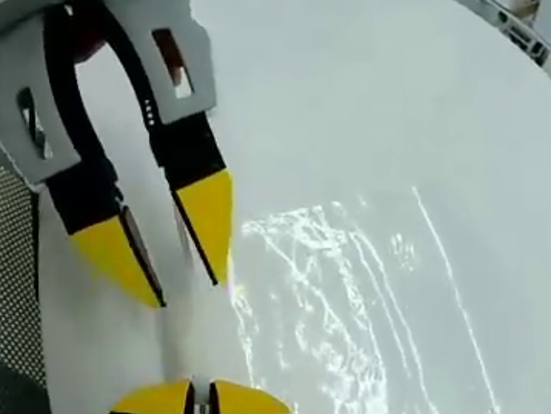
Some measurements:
Q: Point [282, 6] is less than 20 centimeters from camera, true?
A: no
Q: Would point [283, 351] be more than 8.8 centimeters from the camera in this shot?
A: yes
Q: Camera distance of point [350, 236]? Reply in plain English.
A: The distance from the camera to point [350, 236] is 20.2 centimeters.
Q: Checking: how far is point [143, 280] from my camera right now? Reply in plain English.
A: The camera is separated from point [143, 280] by 12.3 centimeters.
Q: What is the direct line distance between point [345, 173] and point [265, 165]? Reply in plain English.
A: Between point [345, 173] and point [265, 165], the distance is 5.9 centimeters.
Q: Range to point [345, 173]? Reply in plain English.
A: The estimated depth of point [345, 173] from the camera is 23.4 centimeters.
